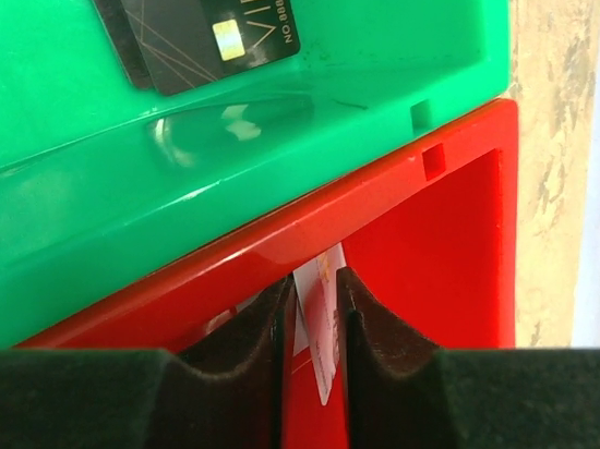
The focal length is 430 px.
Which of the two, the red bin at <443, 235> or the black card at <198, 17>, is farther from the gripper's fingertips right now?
black card
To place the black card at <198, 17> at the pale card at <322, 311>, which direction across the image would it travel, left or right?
right
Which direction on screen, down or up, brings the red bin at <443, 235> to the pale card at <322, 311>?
down
